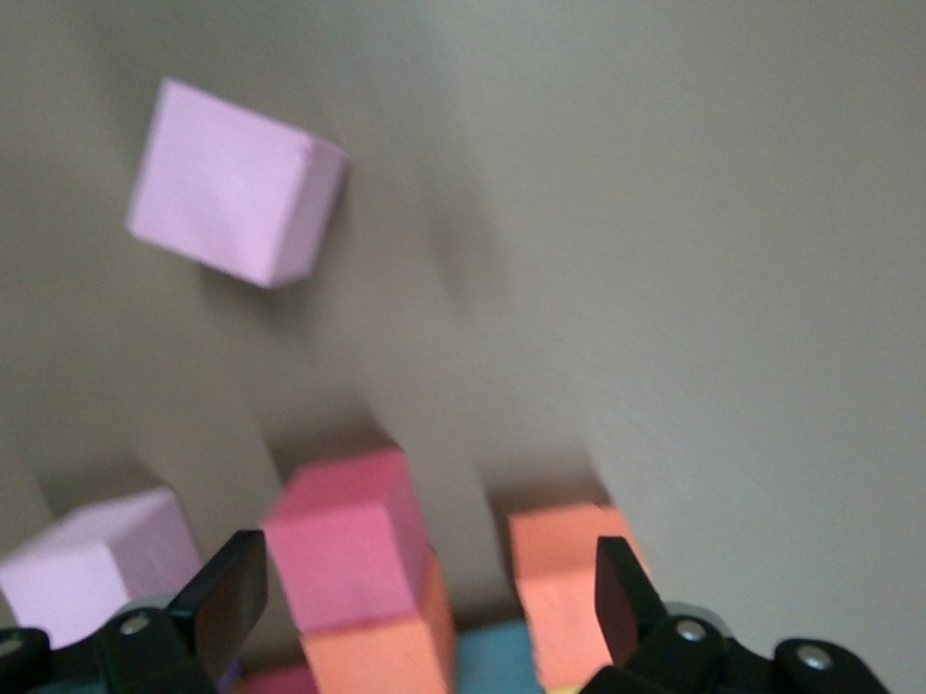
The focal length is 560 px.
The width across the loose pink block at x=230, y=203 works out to 8.2 cm.
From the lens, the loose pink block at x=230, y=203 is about 22.3 cm away.
